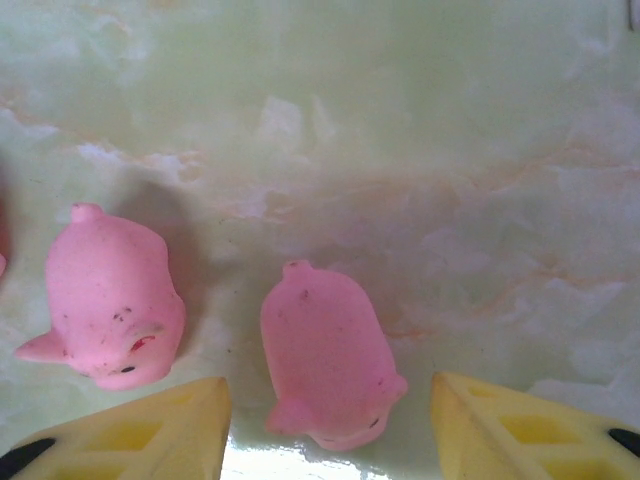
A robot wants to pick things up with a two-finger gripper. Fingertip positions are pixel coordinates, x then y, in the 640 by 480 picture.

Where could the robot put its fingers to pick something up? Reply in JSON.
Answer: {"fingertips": [[235, 353], [430, 333]]}

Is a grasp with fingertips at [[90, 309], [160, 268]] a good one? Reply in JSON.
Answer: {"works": false, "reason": "too_narrow"}

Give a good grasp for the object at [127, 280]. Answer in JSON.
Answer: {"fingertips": [[45, 295], [227, 297]]}

